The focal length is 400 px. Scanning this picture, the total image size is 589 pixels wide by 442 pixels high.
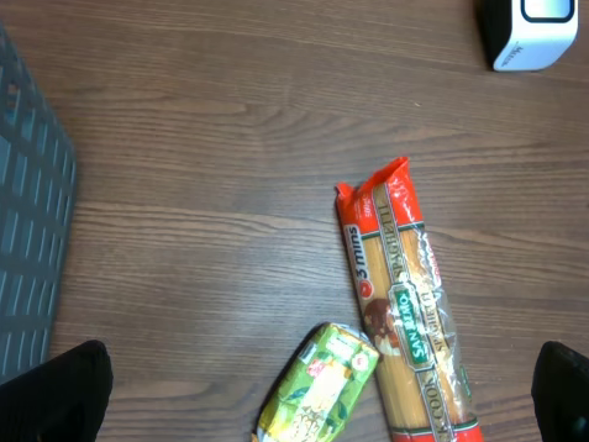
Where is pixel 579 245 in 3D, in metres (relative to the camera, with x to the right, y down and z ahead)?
(0.337, 0.028, 0.452)

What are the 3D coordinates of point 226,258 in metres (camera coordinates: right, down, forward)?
(-0.066, 0.037, 0.398)

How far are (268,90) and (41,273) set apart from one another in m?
0.279

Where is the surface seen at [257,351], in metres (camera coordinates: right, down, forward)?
(-0.035, 0.123, 0.382)

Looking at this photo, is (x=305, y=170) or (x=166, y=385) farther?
(x=305, y=170)

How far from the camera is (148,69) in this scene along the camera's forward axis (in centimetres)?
43.2

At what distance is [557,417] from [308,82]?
0.426 m

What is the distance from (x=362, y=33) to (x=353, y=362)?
1.227 ft

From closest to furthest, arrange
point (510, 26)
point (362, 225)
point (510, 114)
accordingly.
1. point (362, 225)
2. point (510, 26)
3. point (510, 114)

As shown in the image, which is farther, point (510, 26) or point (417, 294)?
point (510, 26)

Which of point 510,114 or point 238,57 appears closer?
point 238,57

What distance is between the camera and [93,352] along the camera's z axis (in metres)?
0.092

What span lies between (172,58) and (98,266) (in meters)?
0.230

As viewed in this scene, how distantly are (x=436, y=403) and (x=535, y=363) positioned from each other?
0.297 metres

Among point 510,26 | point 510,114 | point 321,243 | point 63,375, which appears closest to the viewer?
point 63,375

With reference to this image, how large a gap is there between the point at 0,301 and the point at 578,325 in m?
0.533

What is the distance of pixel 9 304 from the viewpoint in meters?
0.270

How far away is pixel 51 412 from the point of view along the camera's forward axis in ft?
0.259

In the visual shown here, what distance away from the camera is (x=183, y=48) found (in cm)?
44.3

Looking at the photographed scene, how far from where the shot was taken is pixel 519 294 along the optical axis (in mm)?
429

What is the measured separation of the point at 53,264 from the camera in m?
0.346

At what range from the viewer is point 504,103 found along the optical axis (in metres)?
0.484

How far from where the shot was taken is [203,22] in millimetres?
454
